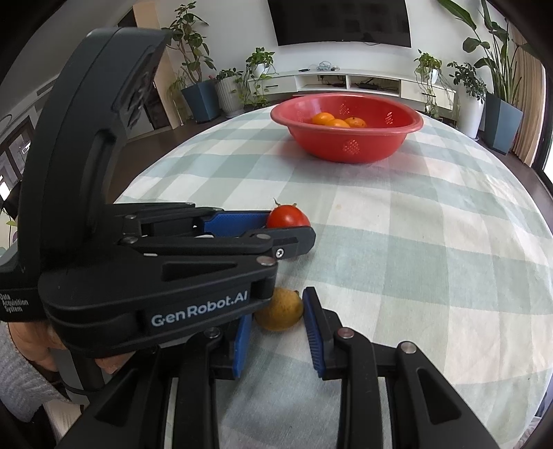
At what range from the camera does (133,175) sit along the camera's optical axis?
175.2 centimetres

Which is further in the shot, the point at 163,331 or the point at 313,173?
the point at 313,173

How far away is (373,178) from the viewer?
19.8cm

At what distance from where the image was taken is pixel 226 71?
1.704 m

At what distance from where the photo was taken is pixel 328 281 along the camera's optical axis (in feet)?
0.446

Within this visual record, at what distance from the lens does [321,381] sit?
0.309ft

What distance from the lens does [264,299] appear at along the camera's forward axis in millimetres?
73

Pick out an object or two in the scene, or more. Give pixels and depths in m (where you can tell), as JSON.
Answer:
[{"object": "wall-mounted television", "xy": [340, 21]}, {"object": "low white media console", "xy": [362, 83], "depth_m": 1.522}]

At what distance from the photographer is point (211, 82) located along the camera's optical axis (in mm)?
1883

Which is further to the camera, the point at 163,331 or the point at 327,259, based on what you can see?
the point at 327,259

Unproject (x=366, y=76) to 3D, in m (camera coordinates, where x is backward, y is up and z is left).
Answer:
(-1.339, 1.453, -0.793)

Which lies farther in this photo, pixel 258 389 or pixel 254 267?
pixel 258 389

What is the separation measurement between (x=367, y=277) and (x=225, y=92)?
2447mm

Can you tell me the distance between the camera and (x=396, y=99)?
4.926 ft

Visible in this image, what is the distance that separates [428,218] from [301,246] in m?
0.122

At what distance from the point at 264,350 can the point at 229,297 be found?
7.0cm

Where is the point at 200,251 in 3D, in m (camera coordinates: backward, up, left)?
(-0.079, -0.004, 0.030)

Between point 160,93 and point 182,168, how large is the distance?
3.029m
